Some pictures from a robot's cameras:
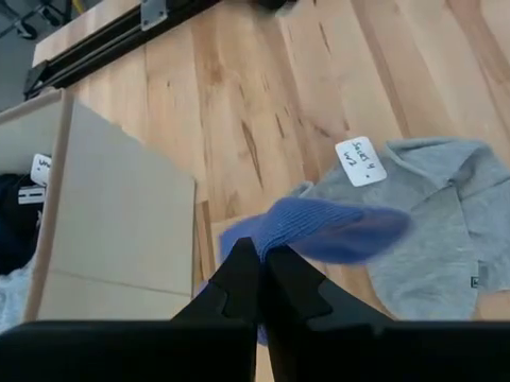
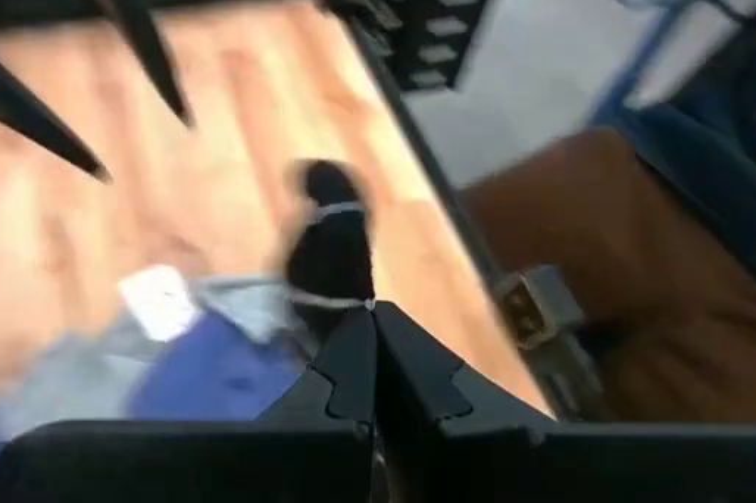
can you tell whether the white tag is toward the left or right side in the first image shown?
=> right
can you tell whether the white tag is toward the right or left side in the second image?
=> left
